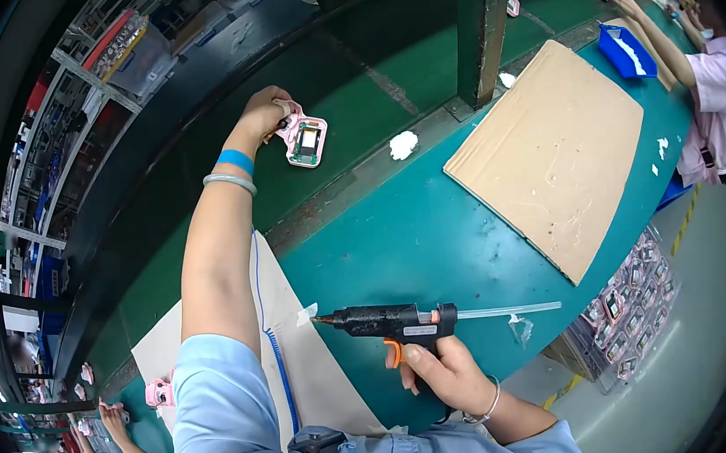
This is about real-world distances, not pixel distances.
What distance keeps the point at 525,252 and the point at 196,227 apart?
0.382 metres

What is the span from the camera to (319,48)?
1.588 feet

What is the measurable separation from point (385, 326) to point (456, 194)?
19.3 cm

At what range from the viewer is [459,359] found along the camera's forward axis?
21.9cm

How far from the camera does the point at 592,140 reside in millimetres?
287

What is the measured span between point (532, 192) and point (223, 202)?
1.217ft

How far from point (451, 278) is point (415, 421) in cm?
20.0

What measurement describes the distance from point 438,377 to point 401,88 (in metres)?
0.412

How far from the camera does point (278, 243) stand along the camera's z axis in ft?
1.236

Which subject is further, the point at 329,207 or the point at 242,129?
the point at 329,207

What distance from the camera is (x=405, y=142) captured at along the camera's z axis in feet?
1.204

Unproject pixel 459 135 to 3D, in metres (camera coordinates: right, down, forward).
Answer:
(0.135, -0.127, 0.349)

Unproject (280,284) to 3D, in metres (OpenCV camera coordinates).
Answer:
(-0.117, 0.082, 0.364)

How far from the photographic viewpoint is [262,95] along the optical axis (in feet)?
1.160

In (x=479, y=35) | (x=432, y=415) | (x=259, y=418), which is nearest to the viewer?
(x=259, y=418)

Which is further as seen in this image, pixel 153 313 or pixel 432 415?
pixel 153 313

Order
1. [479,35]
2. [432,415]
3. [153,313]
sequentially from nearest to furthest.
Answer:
1. [479,35]
2. [432,415]
3. [153,313]

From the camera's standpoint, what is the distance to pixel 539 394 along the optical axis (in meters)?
0.797

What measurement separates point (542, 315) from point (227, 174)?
0.420m

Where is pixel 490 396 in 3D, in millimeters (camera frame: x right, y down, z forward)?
(131, 174, 214)

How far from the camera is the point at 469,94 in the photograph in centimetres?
32.1

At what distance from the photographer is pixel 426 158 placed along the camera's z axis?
352 mm

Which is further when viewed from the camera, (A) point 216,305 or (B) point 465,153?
(B) point 465,153
